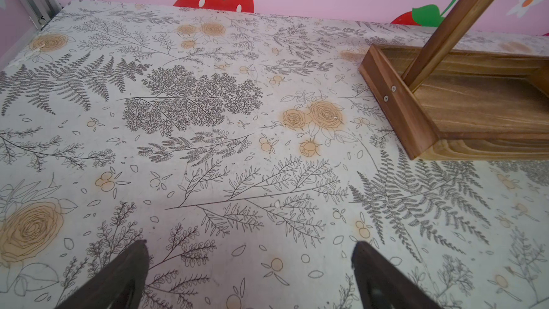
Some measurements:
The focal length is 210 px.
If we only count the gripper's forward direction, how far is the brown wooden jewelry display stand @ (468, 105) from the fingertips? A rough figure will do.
19 centimetres or so.

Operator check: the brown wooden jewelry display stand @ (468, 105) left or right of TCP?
Pretty sure it's right.

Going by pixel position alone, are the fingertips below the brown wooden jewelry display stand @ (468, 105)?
Yes.

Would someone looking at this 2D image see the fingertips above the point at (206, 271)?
Yes.

